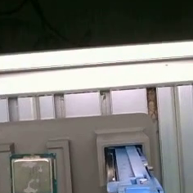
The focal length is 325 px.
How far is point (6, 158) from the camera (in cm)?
25.9
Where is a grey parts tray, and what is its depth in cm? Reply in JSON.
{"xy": [85, 129], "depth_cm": 26.8}
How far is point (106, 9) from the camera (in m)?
1.077
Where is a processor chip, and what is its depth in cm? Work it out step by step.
Location: (33, 175)
Opposite edges: (11, 177), (56, 176)
Size in the image = sqrt((56 - 11)^2 + (177 - 176)^2) = 45 px
True size: about 3.6 cm
Depth = focal length * true size / size in the image = 325 * 3.6 / 45 = 26.0 cm
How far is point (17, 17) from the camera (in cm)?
108.5
